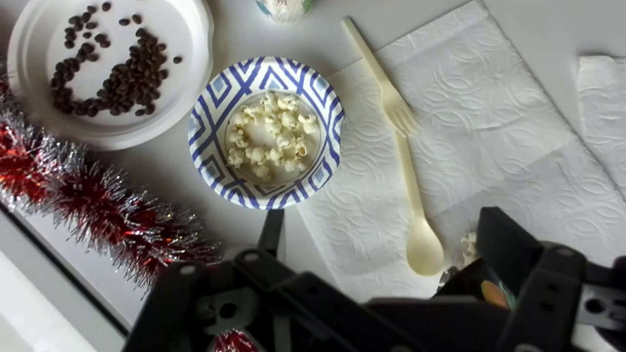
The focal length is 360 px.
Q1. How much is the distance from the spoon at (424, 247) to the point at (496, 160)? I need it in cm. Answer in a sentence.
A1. It comes to 11.5 cm.

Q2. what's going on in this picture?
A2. a black gripper is over a light table with a patterned bowl of popcorn, a white plate of dark beans, a pale fork and spoon on paper towels, and some red and silver tinsel.

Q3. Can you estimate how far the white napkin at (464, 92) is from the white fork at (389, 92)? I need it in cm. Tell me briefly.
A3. ~7.8 cm

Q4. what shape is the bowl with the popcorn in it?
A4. round

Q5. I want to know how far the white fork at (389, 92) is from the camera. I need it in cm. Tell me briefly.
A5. About 37.4 cm from the camera.

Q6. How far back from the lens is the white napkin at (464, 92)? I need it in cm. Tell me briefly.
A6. 37.2 cm, roughly.

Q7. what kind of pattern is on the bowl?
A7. it has a blue and white geometric pattern with diamonds and angled lines.

